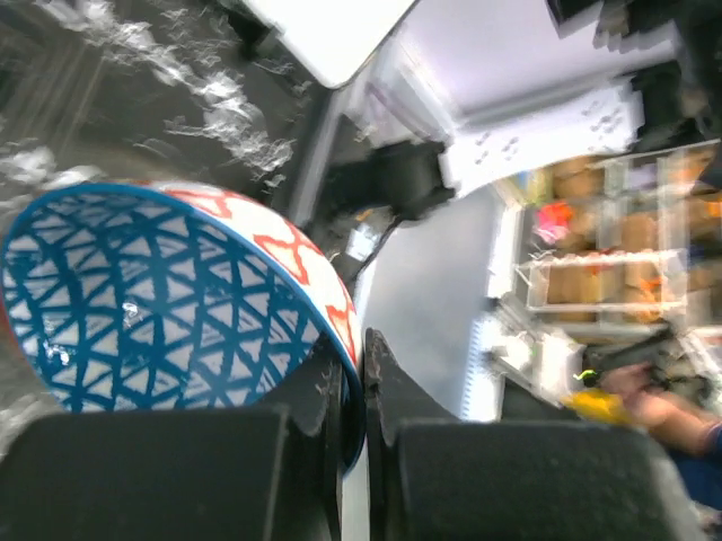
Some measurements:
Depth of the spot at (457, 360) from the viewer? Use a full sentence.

In camera coordinates, the spot at (457, 360) has a depth of 78.7 cm.

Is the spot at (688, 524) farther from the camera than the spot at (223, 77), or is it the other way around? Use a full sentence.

Comparing the spot at (688, 524) with the spot at (223, 77), the object at greater depth is the spot at (223, 77).

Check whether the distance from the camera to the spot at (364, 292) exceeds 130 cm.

No

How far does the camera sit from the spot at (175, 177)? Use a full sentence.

The distance from the camera to the spot at (175, 177) is 38.8 cm.

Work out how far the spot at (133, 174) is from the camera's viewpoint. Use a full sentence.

In camera coordinates, the spot at (133, 174) has a depth of 36.0 cm.

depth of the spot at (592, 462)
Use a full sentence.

Relative to the camera, the spot at (592, 462) sits at a depth of 3.1 cm.

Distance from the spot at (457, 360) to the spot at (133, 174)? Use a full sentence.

The straight-line distance between the spot at (133, 174) and the spot at (457, 360) is 60.5 cm.

